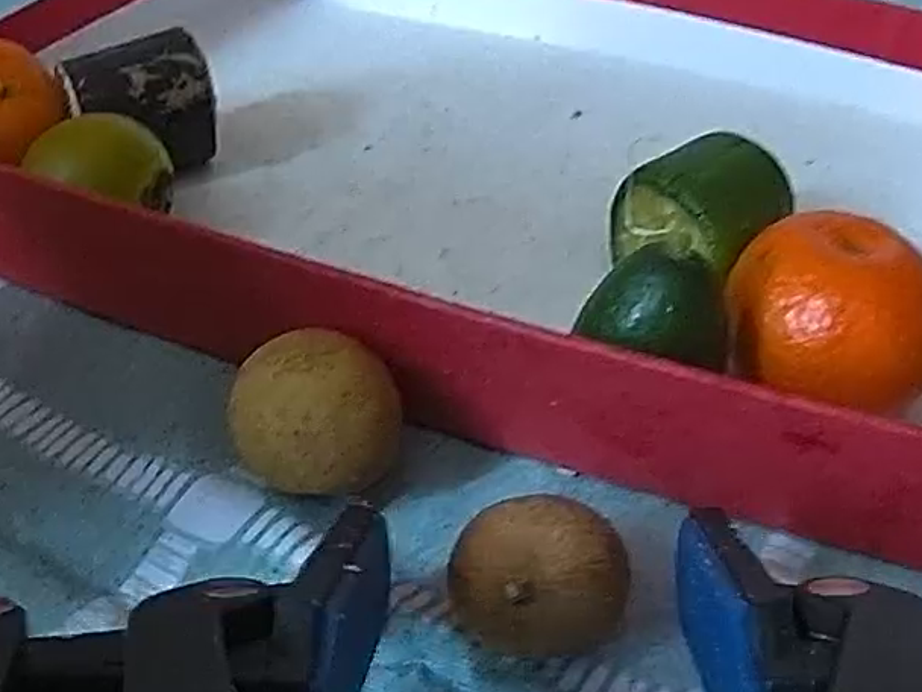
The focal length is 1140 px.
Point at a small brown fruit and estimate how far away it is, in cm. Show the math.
Position in the image: (539, 569)
Edge pixels: (446, 575), (630, 575)
Size in the image = 630 − 446 = 184 px
Actual size ≈ 2.6 cm
Distance from the camera = focal length × actual size ÷ size in the image = 1140 × 2.6 ÷ 184 = 16.1 cm
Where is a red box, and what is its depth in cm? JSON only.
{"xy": [529, 22], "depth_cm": 35.3}
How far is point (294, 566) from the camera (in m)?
0.17
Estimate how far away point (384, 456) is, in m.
0.18
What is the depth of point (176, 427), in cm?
20.0
